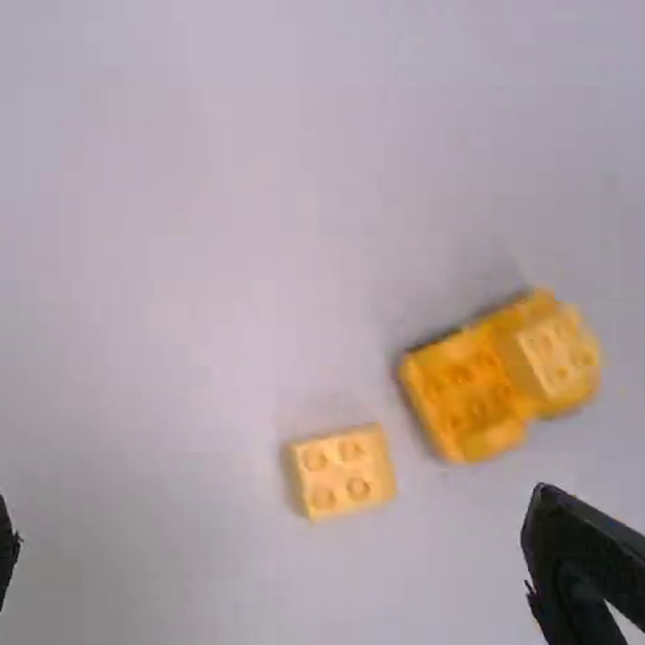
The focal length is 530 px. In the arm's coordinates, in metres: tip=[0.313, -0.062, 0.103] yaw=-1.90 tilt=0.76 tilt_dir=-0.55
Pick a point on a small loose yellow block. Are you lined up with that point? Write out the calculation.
Small loose yellow block: pixel (341, 470)
Where the gripper would land if it went straight down: (203, 495)
Gap right in the image ~ 0.057 m
Gap up in the image ~ 0.009 m
Image right, in the arm's axes = (cos(yaw), sin(yaw)) = (cos(-1.90), sin(-1.90)) = (-0.323, -0.946)
Image up, in the arm's axes = (-sin(yaw), cos(yaw)) = (0.946, -0.323)
Move = gap right * image right + gap up * image up = 0.057 * (-0.323, -0.946) + 0.009 * (0.946, -0.323) = (-0.010, -0.057) m
Target = tip + move = (0.313, -0.062) + (-0.010, -0.057) = (0.303, -0.119) m
Length of the move = sqrt((-0.010)**2 + (-0.057)**2) = 0.058 m
Lined up (within 0.02 m)? 0.058 >= 0.02, so no
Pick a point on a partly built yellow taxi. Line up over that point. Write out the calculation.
Partly built yellow taxi: pixel (469, 390)
Where the gripper would land if it went straight down: (203, 495)
Gap right in the image ~ 0.120 m
Gap up in the image ~ 0.045 m
Image right, in the arm's axes = (cos(yaw), sin(yaw)) = (cos(-1.90), sin(-1.90)) = (-0.323, -0.946)
Image up, in the arm's axes = (-sin(yaw), cos(yaw)) = (0.946, -0.323)
Move = gap right * image right + gap up * image up = 0.120 * (-0.323, -0.946) + 0.045 * (0.946, -0.323) = (0.004, -0.128) m
Target = tip + move = (0.313, -0.062) + (0.004, -0.128) = (0.317, -0.190) m
Length of the move = sqrt(0.004**2 + (-0.128)**2) = 0.128 m
Already lined up (within 0.02 m)? 0.128 >= 0.02, so no
